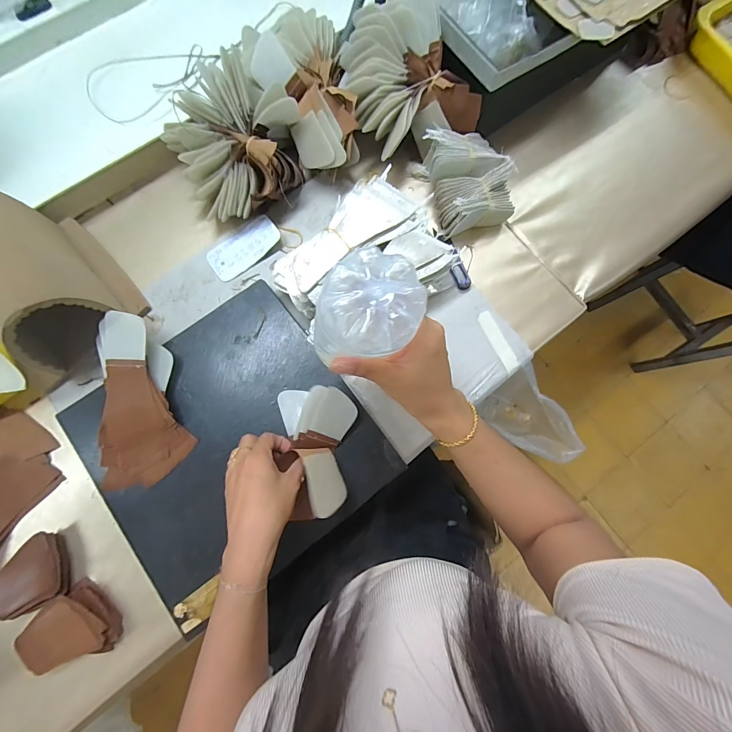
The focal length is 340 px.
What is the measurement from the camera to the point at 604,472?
1.140 metres

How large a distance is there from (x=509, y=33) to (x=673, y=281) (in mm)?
1343

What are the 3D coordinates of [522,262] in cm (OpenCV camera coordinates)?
(22.1, -14.7, 48.1)

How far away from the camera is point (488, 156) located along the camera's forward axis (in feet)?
1.482

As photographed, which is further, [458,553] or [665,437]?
[665,437]

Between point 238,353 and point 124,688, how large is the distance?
406 millimetres

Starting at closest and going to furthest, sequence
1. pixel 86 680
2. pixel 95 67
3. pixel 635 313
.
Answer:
pixel 86 680 → pixel 95 67 → pixel 635 313

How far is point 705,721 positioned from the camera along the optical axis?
0.135m

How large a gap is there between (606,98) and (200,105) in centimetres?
60.0

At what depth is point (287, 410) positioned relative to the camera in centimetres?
40.9

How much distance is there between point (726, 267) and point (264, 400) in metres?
1.062

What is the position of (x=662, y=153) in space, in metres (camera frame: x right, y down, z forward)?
(0.448, -0.322, 0.516)

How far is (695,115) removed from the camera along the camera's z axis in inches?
20.54

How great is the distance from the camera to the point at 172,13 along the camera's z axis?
0.514 metres

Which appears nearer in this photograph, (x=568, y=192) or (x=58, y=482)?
(x=58, y=482)

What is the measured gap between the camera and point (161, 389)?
404 mm

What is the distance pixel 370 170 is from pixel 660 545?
1373 mm

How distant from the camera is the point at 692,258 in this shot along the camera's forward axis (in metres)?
0.849

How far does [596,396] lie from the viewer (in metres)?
1.179

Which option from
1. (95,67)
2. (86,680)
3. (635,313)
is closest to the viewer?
(86,680)

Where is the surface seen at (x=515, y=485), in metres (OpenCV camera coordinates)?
(0.139, 0.111, 0.318)

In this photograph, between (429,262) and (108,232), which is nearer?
(429,262)

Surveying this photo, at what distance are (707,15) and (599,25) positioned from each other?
286 millimetres
